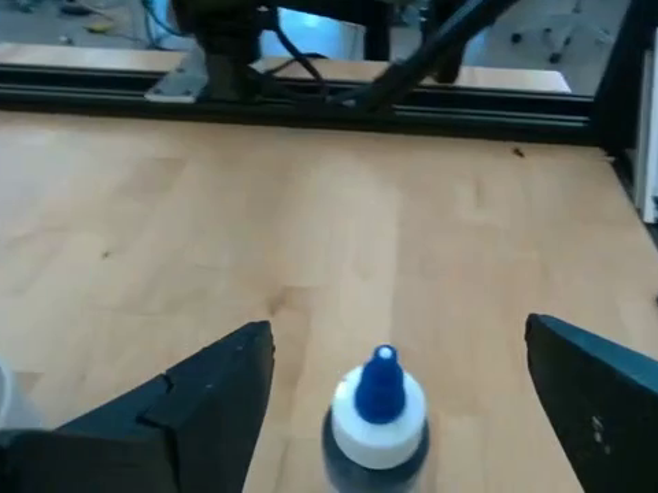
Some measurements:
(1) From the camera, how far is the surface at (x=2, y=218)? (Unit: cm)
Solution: Close to 35.2 cm.
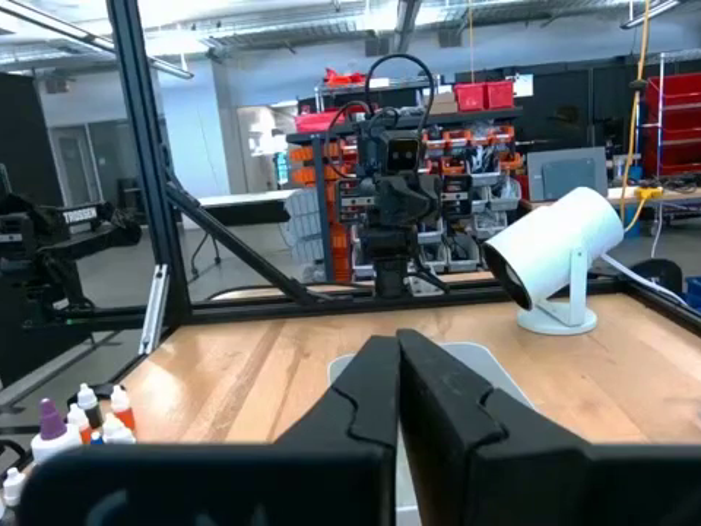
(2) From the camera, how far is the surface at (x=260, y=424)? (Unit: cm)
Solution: Close to 48.1 cm.
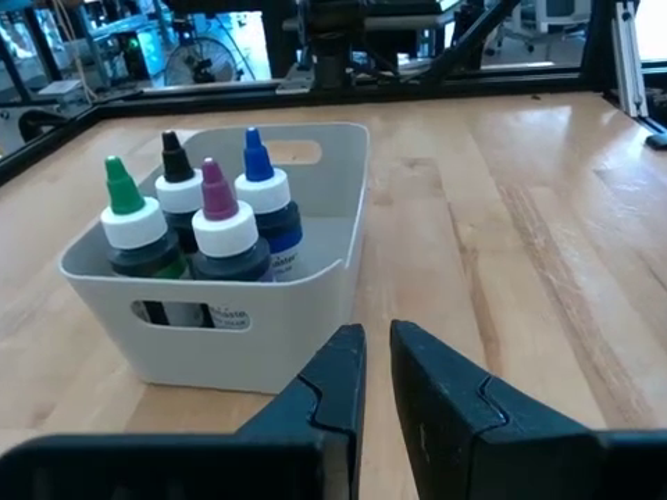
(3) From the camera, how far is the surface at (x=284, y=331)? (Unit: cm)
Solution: Close to 20.8 cm.
